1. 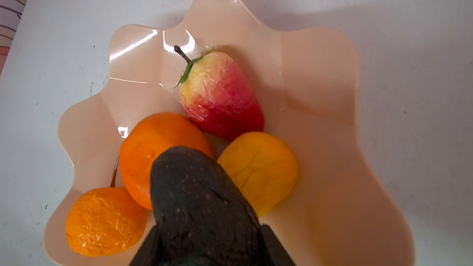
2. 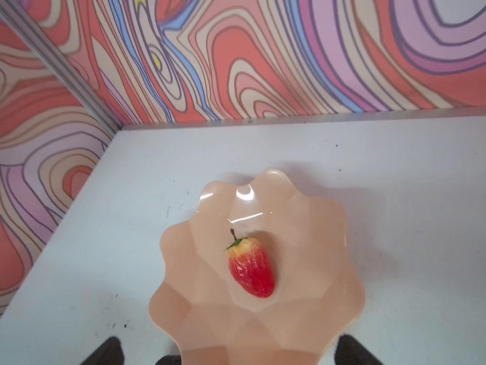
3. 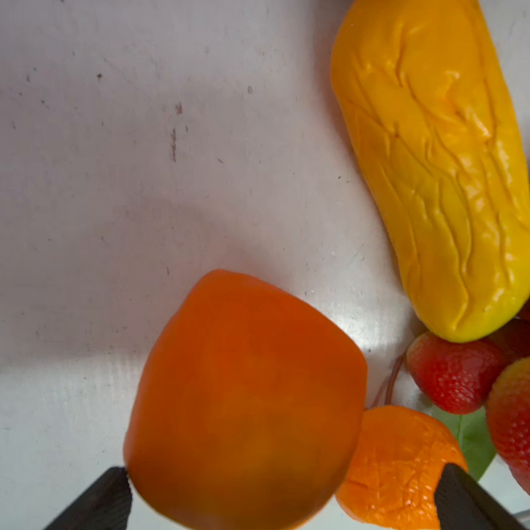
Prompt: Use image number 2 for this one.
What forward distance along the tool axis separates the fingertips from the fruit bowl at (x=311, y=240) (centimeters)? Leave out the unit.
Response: 19.4

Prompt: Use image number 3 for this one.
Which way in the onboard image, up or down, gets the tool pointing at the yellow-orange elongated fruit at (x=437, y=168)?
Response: up

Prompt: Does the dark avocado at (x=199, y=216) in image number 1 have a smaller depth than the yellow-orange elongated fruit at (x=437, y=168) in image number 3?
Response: yes

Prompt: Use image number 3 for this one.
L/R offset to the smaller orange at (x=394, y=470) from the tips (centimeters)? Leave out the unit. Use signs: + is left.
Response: -4.5

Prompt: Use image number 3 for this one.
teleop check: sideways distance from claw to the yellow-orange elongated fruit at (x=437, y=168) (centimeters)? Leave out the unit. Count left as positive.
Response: -5.4

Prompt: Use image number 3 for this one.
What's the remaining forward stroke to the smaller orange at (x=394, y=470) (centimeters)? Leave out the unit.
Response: 2.5

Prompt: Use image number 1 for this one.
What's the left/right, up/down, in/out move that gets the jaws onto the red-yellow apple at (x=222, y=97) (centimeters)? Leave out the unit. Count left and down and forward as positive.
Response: -1.1, -3.5, 7.6

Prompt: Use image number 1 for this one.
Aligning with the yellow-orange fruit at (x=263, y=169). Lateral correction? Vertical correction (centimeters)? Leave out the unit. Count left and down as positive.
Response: -3.3, -0.8

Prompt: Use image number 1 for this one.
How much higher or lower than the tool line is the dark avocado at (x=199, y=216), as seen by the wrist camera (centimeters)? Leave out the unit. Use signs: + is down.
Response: -1.6

